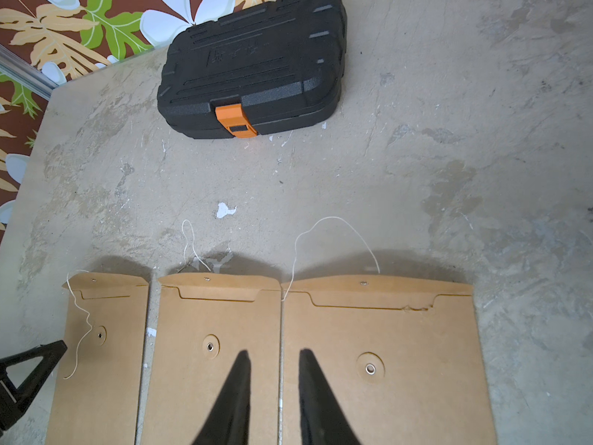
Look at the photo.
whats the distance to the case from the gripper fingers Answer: 299 mm.
